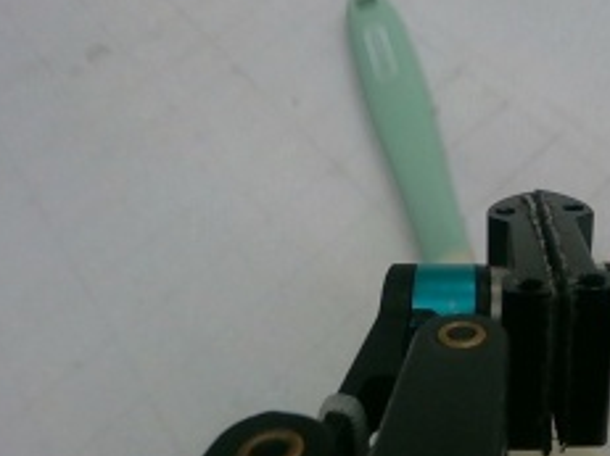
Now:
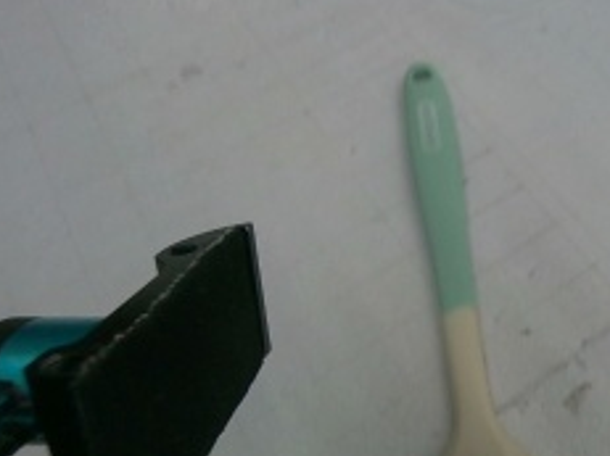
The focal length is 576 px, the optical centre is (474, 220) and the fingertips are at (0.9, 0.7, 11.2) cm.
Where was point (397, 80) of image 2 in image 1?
[339, 14]
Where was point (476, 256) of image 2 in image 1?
[461, 194]
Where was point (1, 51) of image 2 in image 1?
out of view
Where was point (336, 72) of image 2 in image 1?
[266, 20]
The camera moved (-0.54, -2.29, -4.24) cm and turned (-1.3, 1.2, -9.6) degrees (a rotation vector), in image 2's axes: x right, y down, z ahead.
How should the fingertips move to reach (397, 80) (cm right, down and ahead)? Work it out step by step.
Match in image 1: (339, 14)
Lens distortion: small
Without the rotation = (339, 14) rotated by (1.3, -1.2, 9.6) degrees = (363, -23)
Parallax in y = -23 − 80 = -103 px
Pixels from centre = -23 − 220 = -243 px
Depth = (focal length × move down − pixels from centre × move ahead) / parallax = (576 × (-2.29) − (-243) × (-4.24)) / (-103) = (-1319.04 − 1030.32) / (-103) = -2349.36 / (-103) = 22.8 cm
Right of the camera = (x − centre x) × depth / focal length = (397 − 474) × 22.8 / 576 = -3.0 cm
Down from the camera = (y − centre y) × depth / focal length = (80 − 220) × 22.8 / 576 = -5.5 cm
From the fingertips = (right, down, depth) − fingertips = (-3.0, -5.5, 22.8) − (0.9, 0.7, 11.2) = (-3.9, -6.2, 11.6) cm
Would the fingertips close on that exact spot? no
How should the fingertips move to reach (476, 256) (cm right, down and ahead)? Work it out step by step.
Match in image 1: (461, 194)
Lens distortion: small
Without the rotation = (461, 194) rotated by (1.3, -1.2, 9.6) degrees = (455, 178)
Parallax in y = 178 − 256 = -78 px
Pixels from centre = 178 − 220 = -42 px
Depth = (focal length × move down − pixels from centre × move ahead) / parallax = (576 × (-2.29) − (-42) × (-4.24)) / (-78) = (-1319.04 − 178.08) / (-78) = -1497.12 / (-78) = 19.2 cm
Right of the camera = (x − centre x) × depth / focal length = (476 − 474) × 19.2 / 576 = 0.1 cm
Down from the camera = (y − centre y) × depth / focal length = (256 − 220) × 19.2 / 576 = 1.2 cm
From the fingertips = (right, down, depth) − fingertips = (0.1, 1.2, 19.2) − (0.9, 0.7, 11.2) = (-0.8, 0.5, 8.0) cm
Would the fingertips close on that exact spot? no
